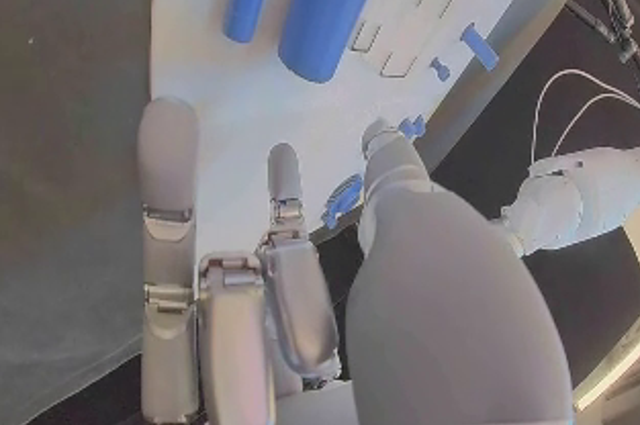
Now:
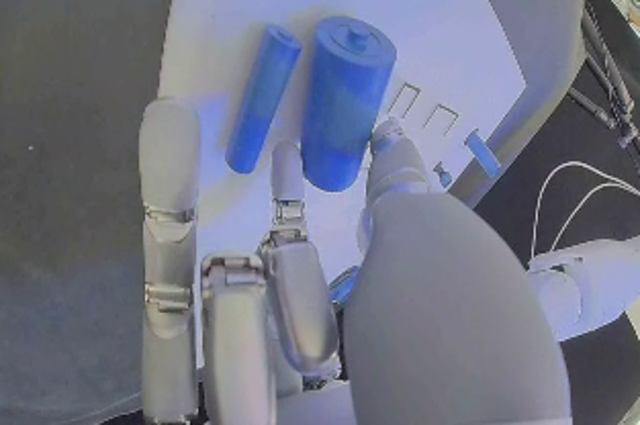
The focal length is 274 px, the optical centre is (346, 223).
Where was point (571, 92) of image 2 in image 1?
[570, 5]
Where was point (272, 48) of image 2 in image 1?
out of view
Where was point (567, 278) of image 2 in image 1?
[567, 182]
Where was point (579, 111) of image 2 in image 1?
[579, 24]
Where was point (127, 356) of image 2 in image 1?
[137, 282]
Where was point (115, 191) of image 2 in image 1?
[114, 84]
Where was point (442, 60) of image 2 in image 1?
out of view
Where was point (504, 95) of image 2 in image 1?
out of view
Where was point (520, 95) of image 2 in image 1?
out of view
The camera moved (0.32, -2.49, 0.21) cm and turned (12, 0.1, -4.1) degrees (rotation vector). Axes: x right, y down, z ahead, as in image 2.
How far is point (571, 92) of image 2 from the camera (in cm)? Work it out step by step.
In image 1: (570, 5)
Lens distortion: too large to triangulate
Depth ≈ 55.4 cm
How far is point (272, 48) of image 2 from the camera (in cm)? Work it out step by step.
In image 1: out of view, so can't triangulate
Depth ≈ 8.1 cm
